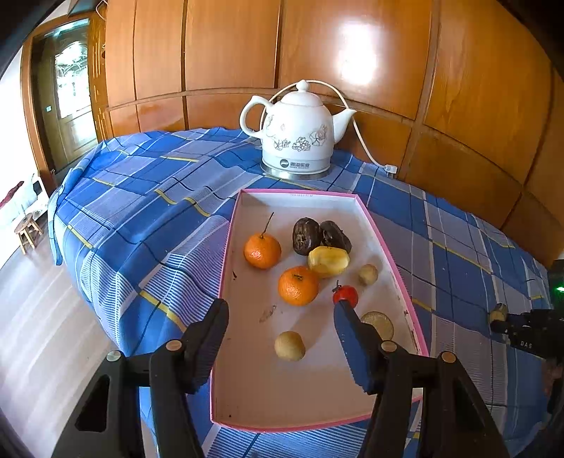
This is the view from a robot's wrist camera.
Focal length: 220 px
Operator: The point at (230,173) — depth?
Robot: 40.6 cm
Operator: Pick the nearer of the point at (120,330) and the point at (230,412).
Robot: the point at (230,412)
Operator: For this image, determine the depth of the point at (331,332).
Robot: 19.6 cm
